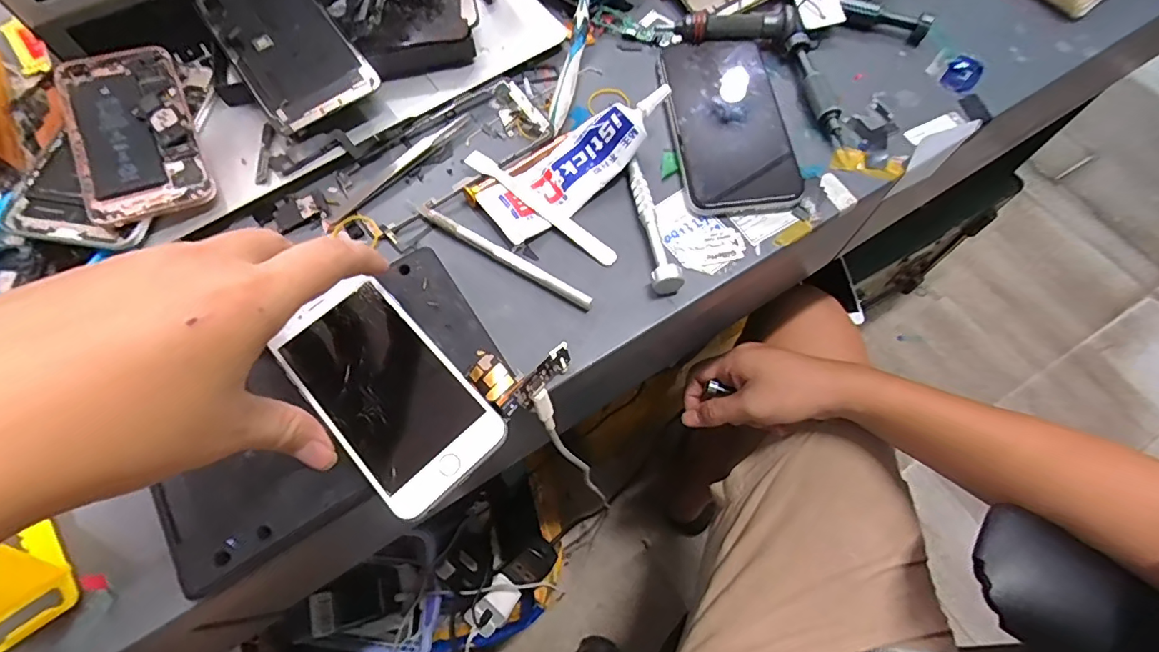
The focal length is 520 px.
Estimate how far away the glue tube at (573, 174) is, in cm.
32.9
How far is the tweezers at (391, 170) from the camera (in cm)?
34.9
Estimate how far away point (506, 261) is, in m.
0.32
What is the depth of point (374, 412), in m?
0.26
